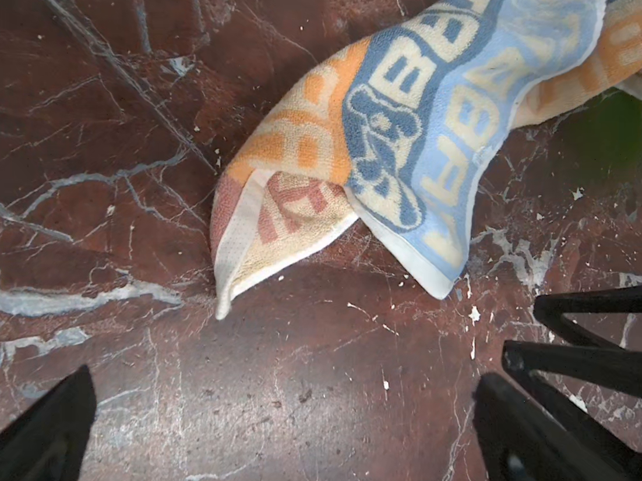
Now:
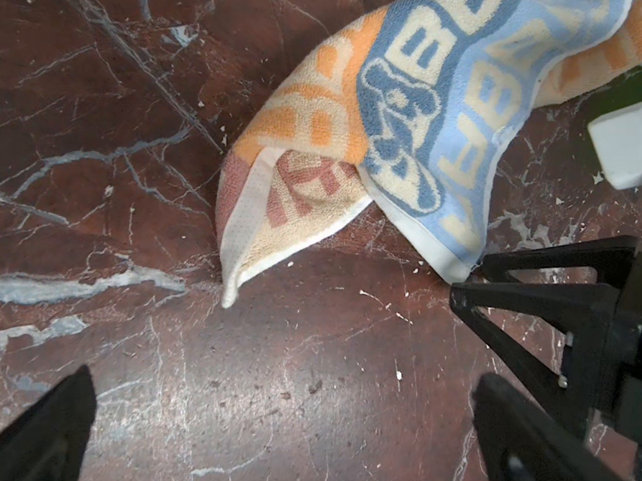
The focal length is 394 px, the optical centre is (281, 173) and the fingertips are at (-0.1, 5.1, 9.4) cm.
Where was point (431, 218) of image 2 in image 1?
[413, 234]
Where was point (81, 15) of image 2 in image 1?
[87, 49]
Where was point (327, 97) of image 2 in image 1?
[313, 122]
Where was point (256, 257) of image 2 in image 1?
[248, 272]
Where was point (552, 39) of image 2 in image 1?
[526, 65]
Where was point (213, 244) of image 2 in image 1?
[207, 259]
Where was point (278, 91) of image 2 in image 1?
[268, 117]
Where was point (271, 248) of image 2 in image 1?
[263, 263]
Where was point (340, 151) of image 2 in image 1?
[325, 173]
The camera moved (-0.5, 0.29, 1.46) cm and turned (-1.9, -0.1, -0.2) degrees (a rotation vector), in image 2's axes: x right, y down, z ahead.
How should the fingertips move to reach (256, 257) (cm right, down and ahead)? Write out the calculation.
In image 1: (248, 272)
Lens distortion: small
Without the rotation = (248, 272) rotated by (1.9, 0.1, 0.2) degrees = (249, 258)
Disparity in x = 249 - 256 = -7 px, too small to triangulate
Depth by eye ~ 20.0 cm
Right of the camera ~ -1.3 cm
Down from the camera ~ 4.0 cm
Offset = (right, down, depth) - fingertips = (-1.3, 4.0, 20.0) - (-0.1, 5.1, 9.4) = (-1.2, -1.1, 10.6) cm
Between the fingers? no
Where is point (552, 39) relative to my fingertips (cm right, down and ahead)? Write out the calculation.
In image 1: (526, 65)
Lens distortion: small
Without the rotation = (526, 65) rotated by (1.9, 0.1, 0.2) degrees = (530, 52)
Disparity in x = 530 - 552 = -22 px
Pixels from centre = 530 - 281 = 249 px
Depth = (focal length * move right - pixels from centre * move ahead) / disparity = (394 * (-0.5) - 249 * 1.46) / (-22) = (-197 - 363.54) / (-22) = -560.54 / (-22) = 25.5 cm
Right of the camera ~ 17.6 cm
Down from the camera ~ -8.1 cm
Offset = (right, down, depth) - fingertips = (17.6, -8.1, 25.5) - (-0.1, 5.1, 9.4) = (17.7, -13.2, 16.1) cm
Between the fingers? no
